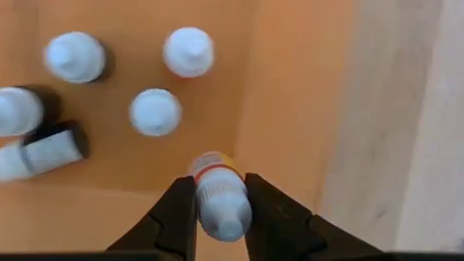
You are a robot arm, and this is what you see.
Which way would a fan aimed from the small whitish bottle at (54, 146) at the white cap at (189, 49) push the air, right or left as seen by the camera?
Right
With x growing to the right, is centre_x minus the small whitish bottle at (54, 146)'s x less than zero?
No
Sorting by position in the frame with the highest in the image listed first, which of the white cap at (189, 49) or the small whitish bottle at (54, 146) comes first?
The white cap
